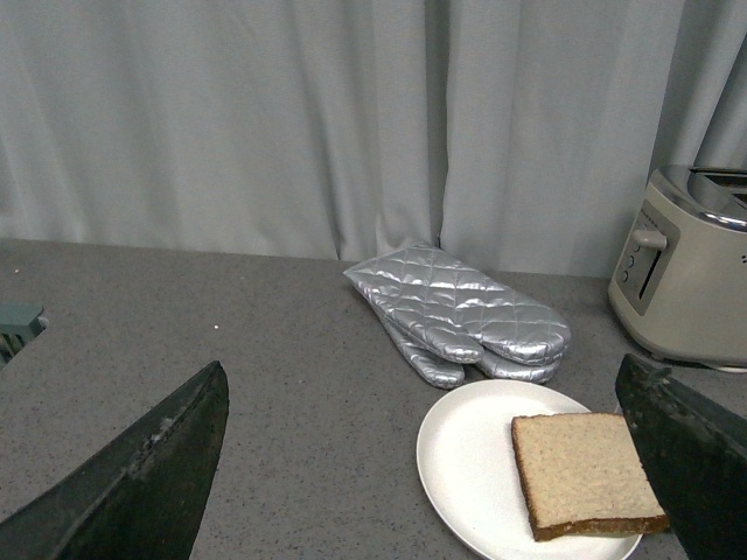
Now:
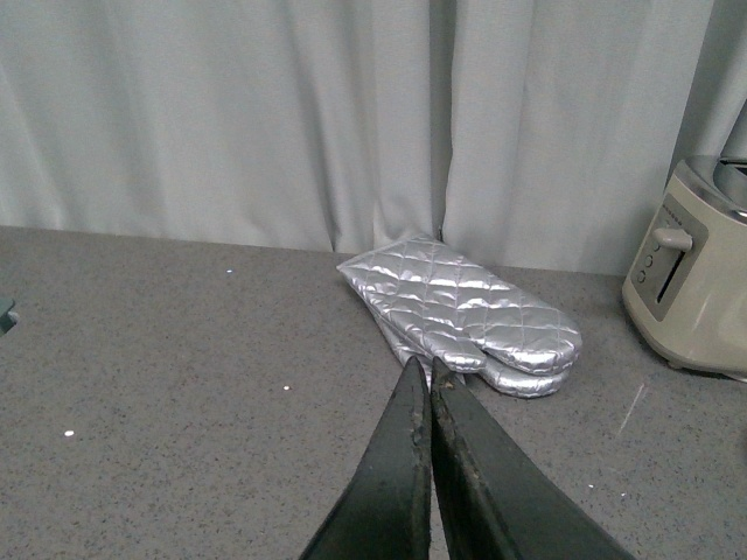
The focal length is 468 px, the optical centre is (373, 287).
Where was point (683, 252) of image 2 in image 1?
[659, 251]
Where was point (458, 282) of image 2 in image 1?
[456, 285]
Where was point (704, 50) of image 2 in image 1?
[673, 71]
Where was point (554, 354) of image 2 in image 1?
[546, 345]
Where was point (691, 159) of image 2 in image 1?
[665, 168]
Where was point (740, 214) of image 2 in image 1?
[708, 215]
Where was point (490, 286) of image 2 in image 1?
[486, 287]
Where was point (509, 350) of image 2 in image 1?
[504, 343]
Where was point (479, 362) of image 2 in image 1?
[477, 353]
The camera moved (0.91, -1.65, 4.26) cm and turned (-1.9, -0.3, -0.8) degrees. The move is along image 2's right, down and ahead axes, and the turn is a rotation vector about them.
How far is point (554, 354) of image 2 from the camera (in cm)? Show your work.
Match in image 1: (546, 345)
Lens distortion: small
Without the rotation = (546, 345) rotated by (1.9, 0.3, 0.8) degrees = (547, 332)
Disparity in y = 332 - 354 = -22 px
Pixels from centre = 332 - 287 = 45 px
Depth = (focal length * move down - pixels from centre * move ahead) / disparity = (468 * (-1.65) - 45 * 4.26) / (-22) = (-772.2 - 191.7) / (-22) = -963.9 / (-22) = 43.8 cm
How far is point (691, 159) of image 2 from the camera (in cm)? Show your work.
Match in image 1: (665, 168)
Lens distortion: small
Without the rotation = (665, 168) rotated by (1.9, 0.3, 0.8) degrees = (673, 155)
Disparity in x = 673 - 691 = -18 px
Pixels from centre = 673 - 373 = 300 px
Depth = (focal length * move right - pixels from centre * move ahead) / disparity = (468 * 0.91 - 300 * 4.26) / (-18) = (425.88 - 1278) / (-18) = -852.12 / (-18) = 47.3 cm
